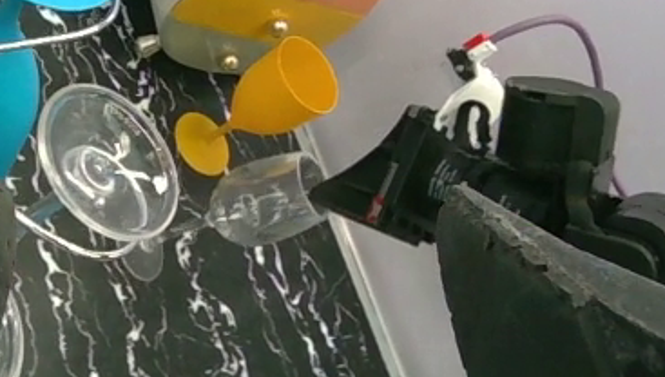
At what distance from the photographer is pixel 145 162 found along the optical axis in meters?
0.322

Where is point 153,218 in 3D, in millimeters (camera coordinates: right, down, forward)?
(-71, 12, 307)

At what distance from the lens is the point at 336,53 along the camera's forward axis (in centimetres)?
103.8

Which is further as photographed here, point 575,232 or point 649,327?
point 575,232

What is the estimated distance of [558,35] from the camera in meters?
0.858

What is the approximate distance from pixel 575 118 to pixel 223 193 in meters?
0.295

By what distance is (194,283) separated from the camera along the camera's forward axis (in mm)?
771

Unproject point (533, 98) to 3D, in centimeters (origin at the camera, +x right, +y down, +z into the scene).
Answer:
(12.8, -5.9, 52.2)

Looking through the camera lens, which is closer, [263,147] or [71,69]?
[71,69]

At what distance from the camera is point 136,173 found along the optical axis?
317mm

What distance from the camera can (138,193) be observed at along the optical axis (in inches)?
12.26

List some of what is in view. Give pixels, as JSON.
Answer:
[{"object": "orange glass", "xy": [279, 93]}]

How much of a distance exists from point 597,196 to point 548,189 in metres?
0.030

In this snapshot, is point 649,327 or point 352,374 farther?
point 352,374

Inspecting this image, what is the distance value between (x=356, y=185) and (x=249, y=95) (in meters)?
0.186

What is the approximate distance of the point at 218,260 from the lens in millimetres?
806

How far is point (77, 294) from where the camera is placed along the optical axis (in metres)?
0.664

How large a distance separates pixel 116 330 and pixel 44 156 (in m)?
0.425
